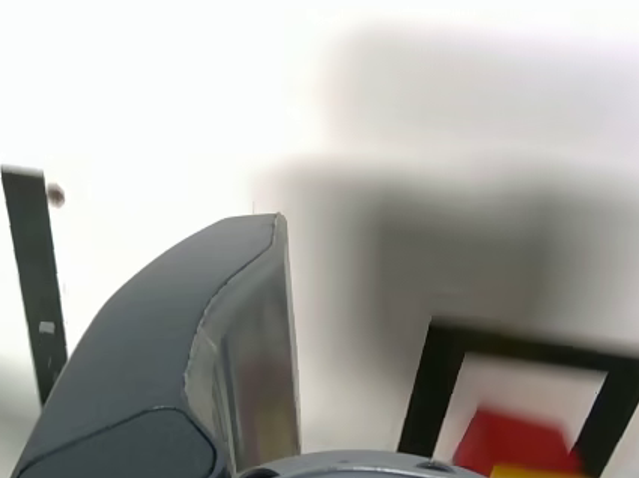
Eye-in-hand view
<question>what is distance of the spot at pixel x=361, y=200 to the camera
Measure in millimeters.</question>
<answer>Around 234 mm.</answer>
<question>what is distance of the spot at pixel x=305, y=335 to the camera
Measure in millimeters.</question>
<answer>Around 264 mm.</answer>
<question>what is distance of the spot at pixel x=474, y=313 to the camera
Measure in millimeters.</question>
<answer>Around 251 mm.</answer>
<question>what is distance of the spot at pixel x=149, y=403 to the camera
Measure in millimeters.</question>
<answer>Around 73 mm.</answer>
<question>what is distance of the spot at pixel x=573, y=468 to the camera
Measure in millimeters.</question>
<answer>Around 251 mm.</answer>
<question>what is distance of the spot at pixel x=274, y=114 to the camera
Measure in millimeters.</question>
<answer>Around 222 mm.</answer>
